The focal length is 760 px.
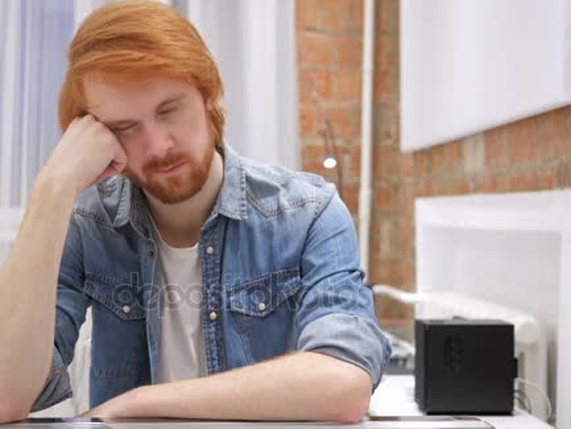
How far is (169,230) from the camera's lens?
1335 mm

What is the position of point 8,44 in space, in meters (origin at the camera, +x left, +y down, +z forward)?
(0.97, -0.59, 2.60)

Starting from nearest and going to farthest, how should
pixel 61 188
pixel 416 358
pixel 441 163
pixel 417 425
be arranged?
pixel 417 425
pixel 61 188
pixel 416 358
pixel 441 163

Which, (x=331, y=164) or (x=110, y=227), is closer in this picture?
(x=110, y=227)

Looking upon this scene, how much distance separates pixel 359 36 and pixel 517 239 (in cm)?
122

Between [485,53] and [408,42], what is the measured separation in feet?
2.44

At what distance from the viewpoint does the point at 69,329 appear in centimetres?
118

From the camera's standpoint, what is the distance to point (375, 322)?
3.71 ft

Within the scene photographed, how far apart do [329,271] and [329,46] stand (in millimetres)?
1938

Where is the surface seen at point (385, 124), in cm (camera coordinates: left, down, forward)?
(-40, -36, 305)

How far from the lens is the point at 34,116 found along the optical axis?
2643 millimetres

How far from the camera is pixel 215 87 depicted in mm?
1288

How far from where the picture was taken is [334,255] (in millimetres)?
1212

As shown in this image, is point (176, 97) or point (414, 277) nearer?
point (176, 97)

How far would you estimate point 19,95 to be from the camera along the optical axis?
2626mm

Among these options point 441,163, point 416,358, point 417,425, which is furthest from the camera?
point 441,163

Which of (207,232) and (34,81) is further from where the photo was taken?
(34,81)

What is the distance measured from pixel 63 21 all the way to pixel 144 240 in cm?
165

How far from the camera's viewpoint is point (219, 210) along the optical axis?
1.27 m

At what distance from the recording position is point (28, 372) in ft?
3.23

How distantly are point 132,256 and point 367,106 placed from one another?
1.81m

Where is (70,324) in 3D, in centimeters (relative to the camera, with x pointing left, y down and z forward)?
(34, 17, 119)

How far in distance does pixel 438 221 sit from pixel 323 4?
3.30ft
